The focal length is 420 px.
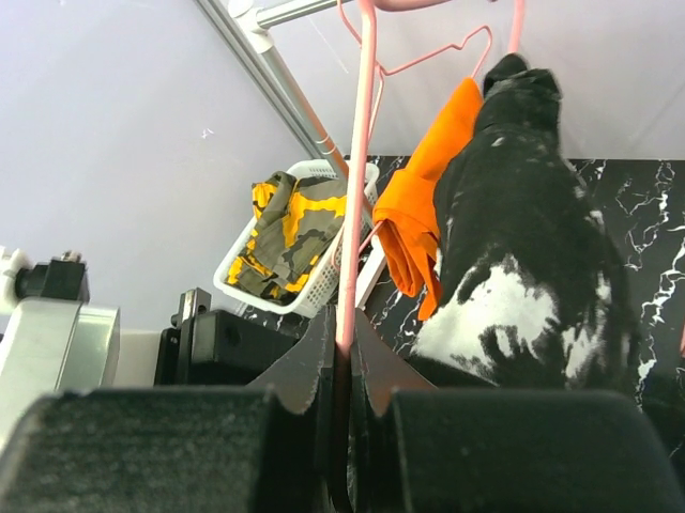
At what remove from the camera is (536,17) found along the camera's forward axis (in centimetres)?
55.8

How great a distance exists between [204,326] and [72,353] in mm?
62

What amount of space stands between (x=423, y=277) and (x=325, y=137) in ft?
0.83

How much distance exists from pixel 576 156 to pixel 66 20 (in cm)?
88.3

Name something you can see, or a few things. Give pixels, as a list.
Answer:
- black trousers (524,246)

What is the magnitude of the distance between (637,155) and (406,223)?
43.8 centimetres

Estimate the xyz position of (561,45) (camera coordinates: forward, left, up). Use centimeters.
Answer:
(57.4, -29.7, 29.9)

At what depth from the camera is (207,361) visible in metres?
0.15

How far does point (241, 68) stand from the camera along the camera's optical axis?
0.92 metres

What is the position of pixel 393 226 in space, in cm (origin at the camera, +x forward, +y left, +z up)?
(54.8, -6.1, 4.6)

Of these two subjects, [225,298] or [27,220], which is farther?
[225,298]

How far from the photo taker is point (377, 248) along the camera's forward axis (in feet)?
2.64

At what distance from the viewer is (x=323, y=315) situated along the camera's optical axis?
0.13 m

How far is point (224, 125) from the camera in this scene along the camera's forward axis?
913 mm

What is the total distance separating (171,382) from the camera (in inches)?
6.28

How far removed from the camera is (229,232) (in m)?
0.97

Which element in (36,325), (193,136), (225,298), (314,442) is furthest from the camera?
(225,298)

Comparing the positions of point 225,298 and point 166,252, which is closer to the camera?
point 166,252
